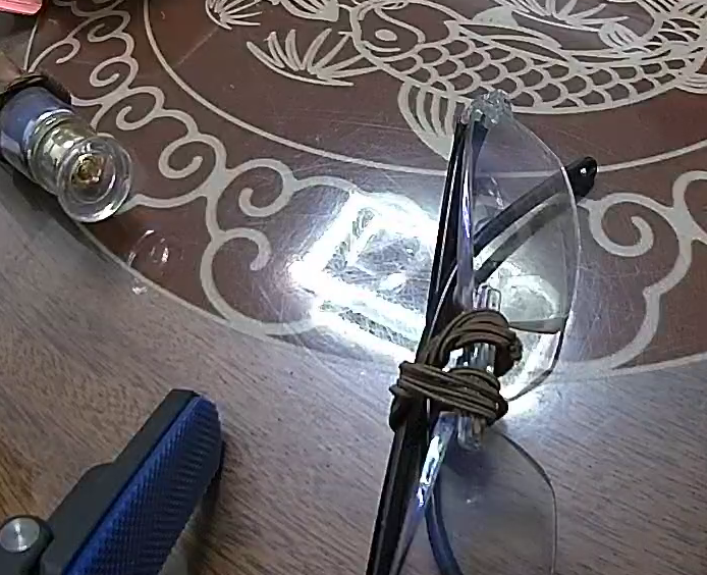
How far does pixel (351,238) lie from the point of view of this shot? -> 14.4 cm
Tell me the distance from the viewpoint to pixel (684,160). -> 13.9 cm
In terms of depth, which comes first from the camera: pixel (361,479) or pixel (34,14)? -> Pixel (361,479)
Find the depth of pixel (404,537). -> 10.7 cm
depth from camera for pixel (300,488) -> 11.7 cm
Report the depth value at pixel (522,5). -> 18.0 cm
